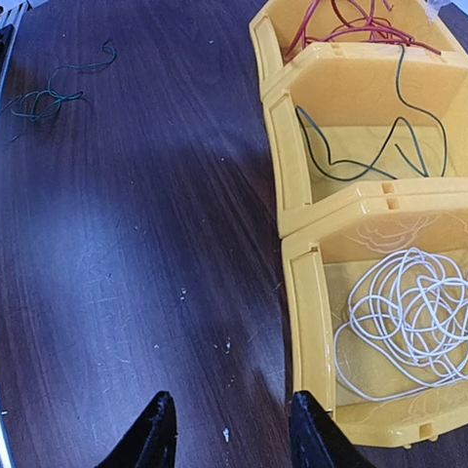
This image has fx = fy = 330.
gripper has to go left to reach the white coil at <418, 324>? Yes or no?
no
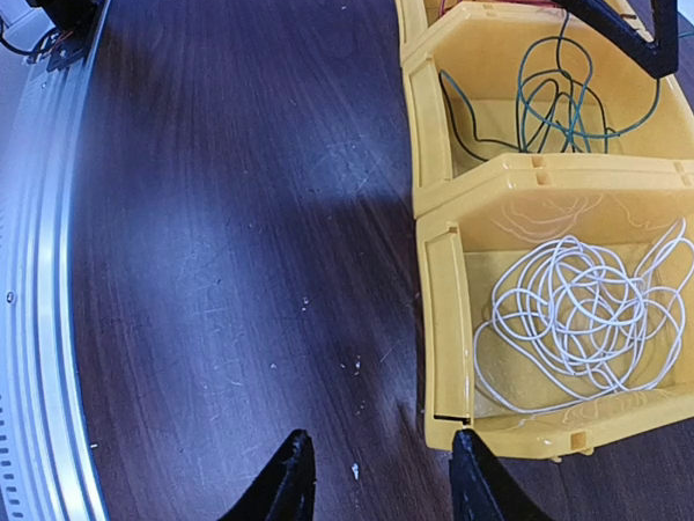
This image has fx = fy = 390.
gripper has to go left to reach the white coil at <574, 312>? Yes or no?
no
